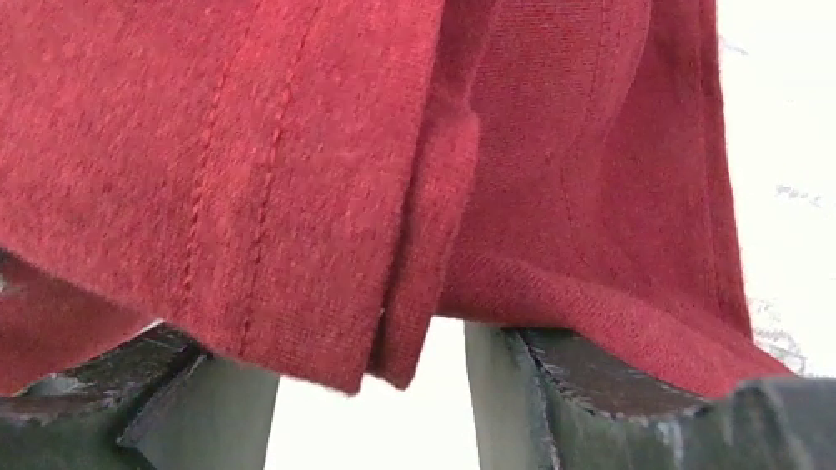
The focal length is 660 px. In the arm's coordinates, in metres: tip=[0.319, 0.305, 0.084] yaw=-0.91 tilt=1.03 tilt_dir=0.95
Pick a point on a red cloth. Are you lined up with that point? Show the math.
Red cloth: at (233, 44)
Where the gripper would land if lowered vertically: (373, 271)
Error right in the picture ≈ 0.021 m (as if seen from straight overhead; perspective puts the point's pixel left of the landing spot)
Error up in the picture ≈ 0.029 m
Picture right, in the arm's axes = (cos(yaw), sin(yaw)) = (cos(-0.91), sin(-0.91)) = (0.614, -0.790)
Picture up, in the arm's axes = (-sin(yaw), cos(yaw)) = (0.790, 0.614)
Move = error right * picture right + error up * picture up = 0.021 * (0.614, -0.790) + 0.029 * (0.790, 0.614) = (0.036, 0.001) m
Target = tip + move = (0.319, 0.305) + (0.036, 0.001) = (0.355, 0.306) m
Length of the move = sqrt(0.036^2 + 0.001^2) = 0.036 m
Lined up (within 0.02 m)? 0.036 >= 0.02, so no
